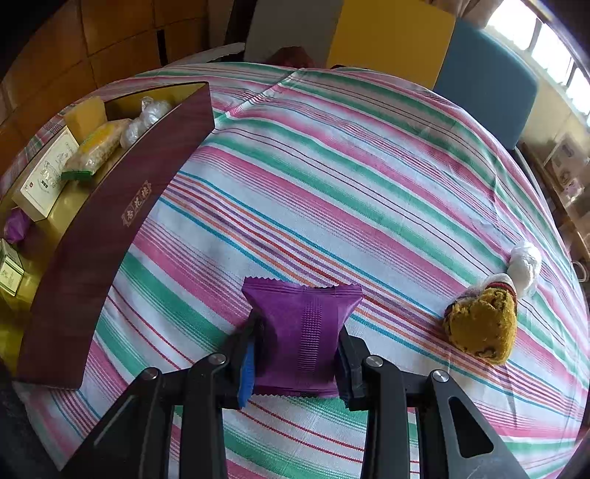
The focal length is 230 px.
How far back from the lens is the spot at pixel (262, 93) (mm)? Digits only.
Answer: 256
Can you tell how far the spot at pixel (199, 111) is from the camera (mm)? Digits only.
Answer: 162
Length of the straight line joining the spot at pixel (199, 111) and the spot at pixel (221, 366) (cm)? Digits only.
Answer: 20.2
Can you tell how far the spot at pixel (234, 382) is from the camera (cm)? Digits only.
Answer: 7.0
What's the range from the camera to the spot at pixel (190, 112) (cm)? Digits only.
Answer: 14.9
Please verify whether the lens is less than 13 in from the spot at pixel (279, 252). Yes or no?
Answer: yes
